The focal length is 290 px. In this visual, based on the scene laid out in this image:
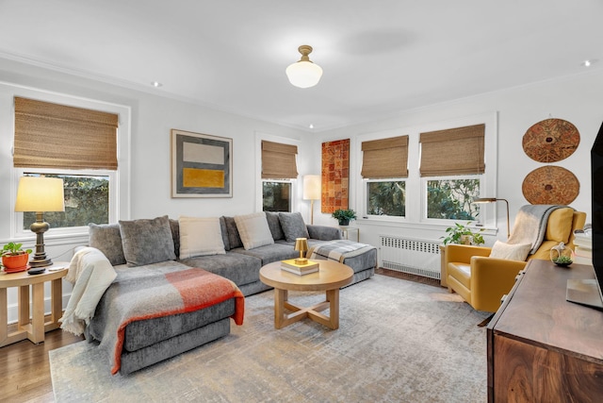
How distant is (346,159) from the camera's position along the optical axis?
5.13 m

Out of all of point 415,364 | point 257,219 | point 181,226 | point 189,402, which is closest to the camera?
point 189,402

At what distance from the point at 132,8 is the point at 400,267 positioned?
4.29 m

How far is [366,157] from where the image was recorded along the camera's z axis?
16.0 ft

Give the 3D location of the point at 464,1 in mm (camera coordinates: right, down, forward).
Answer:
(1077, -1316, 1905)

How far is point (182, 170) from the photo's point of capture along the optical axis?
3812mm

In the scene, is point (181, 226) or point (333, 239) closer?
point (181, 226)

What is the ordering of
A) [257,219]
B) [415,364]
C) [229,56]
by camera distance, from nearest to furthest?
[415,364] < [229,56] < [257,219]

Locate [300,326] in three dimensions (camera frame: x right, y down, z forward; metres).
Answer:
(-0.01, 1.12, 2.62)

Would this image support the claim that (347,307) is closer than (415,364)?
No

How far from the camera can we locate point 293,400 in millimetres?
1666

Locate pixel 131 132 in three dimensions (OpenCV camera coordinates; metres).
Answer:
(-1.99, -0.80, 3.38)

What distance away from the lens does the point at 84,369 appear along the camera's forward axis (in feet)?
6.38

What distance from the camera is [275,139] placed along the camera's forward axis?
16.5 feet

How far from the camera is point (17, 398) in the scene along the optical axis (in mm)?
1681

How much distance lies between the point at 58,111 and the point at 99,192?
0.88 meters

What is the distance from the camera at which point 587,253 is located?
1.76m

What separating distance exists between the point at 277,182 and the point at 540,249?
3.73 meters

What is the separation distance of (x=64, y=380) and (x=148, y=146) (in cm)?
248

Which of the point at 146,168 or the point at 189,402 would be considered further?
the point at 146,168

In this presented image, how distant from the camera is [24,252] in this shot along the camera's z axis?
239 cm

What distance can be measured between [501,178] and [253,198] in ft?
11.2

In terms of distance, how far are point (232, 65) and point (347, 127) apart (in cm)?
275
